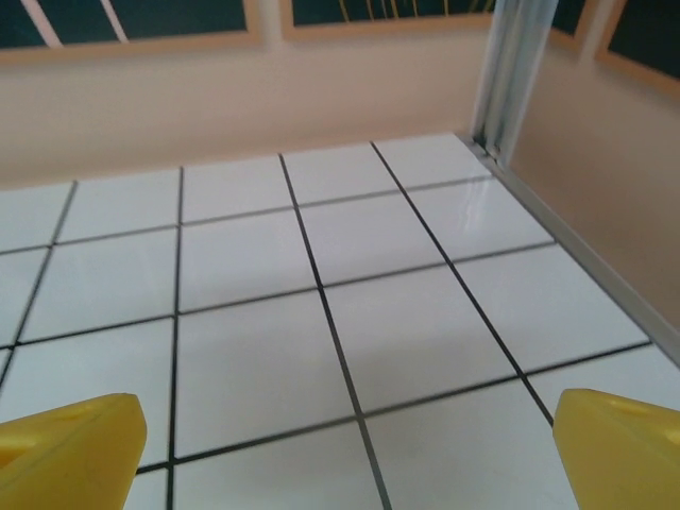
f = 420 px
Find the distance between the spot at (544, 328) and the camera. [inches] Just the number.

10.7

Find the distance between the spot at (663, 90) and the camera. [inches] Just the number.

12.1

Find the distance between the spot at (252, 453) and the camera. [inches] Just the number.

8.5

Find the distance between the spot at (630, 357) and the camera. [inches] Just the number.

10.0

